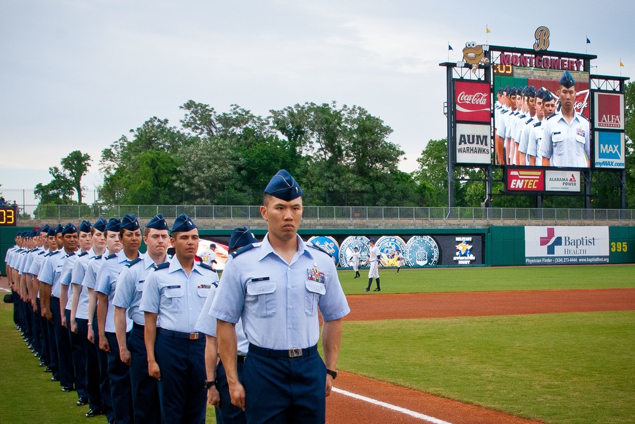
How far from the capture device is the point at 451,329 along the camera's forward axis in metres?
15.4

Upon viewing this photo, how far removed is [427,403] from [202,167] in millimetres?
49086

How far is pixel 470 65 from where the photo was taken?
4750 centimetres

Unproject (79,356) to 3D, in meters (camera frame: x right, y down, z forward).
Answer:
(-3.37, 2.05, 9.38)

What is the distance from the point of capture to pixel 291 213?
402cm

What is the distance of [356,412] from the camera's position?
8070mm

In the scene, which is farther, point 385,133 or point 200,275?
point 385,133

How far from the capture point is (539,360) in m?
11.3

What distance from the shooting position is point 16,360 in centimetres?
1270

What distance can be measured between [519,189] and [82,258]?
4361cm

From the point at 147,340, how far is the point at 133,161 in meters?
59.3

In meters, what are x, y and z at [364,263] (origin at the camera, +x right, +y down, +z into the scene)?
(3.17, 3.45, 44.47)

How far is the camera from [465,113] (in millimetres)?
46531

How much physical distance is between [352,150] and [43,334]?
2118 inches

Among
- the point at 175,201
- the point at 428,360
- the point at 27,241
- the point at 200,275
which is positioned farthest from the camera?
the point at 175,201

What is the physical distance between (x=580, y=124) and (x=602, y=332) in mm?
38756

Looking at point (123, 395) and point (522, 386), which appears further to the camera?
point (522, 386)

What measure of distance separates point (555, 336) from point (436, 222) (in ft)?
109

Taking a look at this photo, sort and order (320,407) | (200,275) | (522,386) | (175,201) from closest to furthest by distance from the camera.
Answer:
(320,407) → (200,275) → (522,386) → (175,201)

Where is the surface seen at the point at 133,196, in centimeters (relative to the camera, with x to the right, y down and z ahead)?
(-1455, -121, 5250)

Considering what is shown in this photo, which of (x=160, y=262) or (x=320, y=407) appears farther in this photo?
(x=160, y=262)

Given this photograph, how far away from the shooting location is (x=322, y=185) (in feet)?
197

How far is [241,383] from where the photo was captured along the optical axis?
4.00 m
